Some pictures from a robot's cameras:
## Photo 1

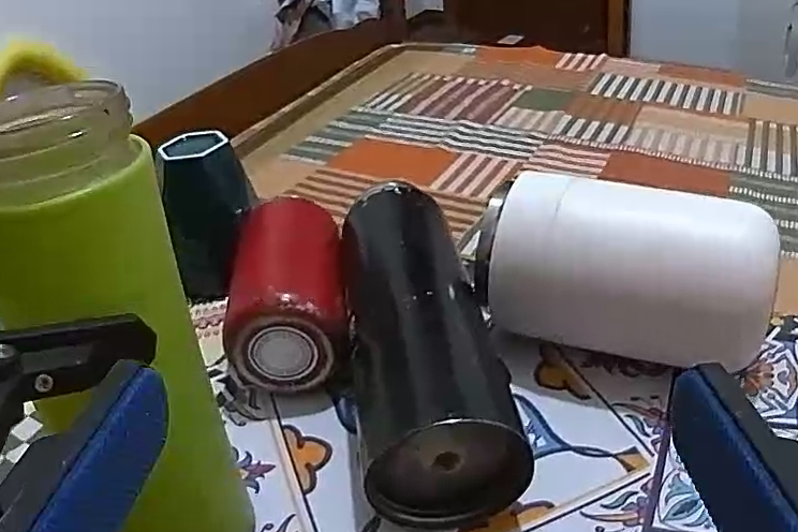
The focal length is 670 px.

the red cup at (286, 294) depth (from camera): 29.7 cm
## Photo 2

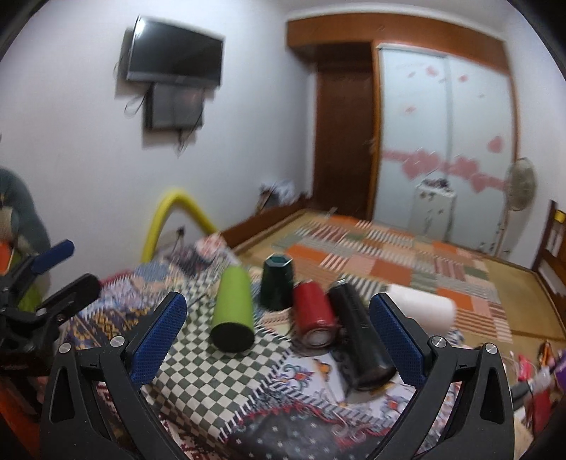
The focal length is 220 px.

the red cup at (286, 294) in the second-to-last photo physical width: 5.6 cm
